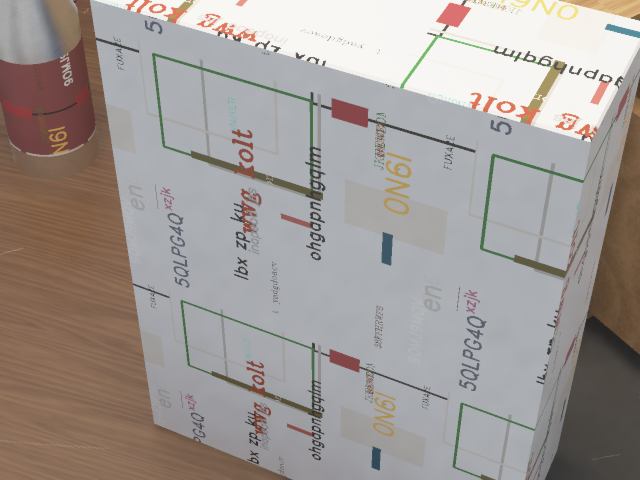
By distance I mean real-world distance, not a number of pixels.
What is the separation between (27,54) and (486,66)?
0.978 ft

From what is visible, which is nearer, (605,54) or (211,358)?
(605,54)

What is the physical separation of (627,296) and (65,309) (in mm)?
251

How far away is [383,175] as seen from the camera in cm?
36.8

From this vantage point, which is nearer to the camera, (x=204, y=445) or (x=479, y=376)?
(x=479, y=376)

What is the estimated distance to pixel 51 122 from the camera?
610 millimetres

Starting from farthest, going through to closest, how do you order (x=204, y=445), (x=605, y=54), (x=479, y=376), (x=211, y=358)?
(x=204, y=445)
(x=211, y=358)
(x=479, y=376)
(x=605, y=54)

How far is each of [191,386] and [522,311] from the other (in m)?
0.16

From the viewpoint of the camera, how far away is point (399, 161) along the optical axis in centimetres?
36.2

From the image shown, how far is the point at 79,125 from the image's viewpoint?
62.2 cm

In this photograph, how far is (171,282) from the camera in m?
0.45

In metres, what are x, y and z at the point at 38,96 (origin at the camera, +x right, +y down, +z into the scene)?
(-0.136, -0.069, 0.598)

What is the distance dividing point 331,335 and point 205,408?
0.295ft

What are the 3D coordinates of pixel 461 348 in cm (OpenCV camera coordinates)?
(4.6, 3.5, 40.3)

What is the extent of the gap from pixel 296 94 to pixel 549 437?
0.596ft

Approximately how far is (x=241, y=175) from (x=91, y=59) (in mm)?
341

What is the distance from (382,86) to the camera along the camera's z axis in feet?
1.14

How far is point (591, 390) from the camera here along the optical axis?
0.54 metres

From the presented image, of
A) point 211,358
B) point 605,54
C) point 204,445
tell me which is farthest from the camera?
point 204,445

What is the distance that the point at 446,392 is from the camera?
1.381 ft

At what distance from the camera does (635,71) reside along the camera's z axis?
14.42 inches

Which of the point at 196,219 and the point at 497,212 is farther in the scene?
the point at 196,219

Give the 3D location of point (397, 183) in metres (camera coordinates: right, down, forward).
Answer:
(0.023, -0.017, 0.368)
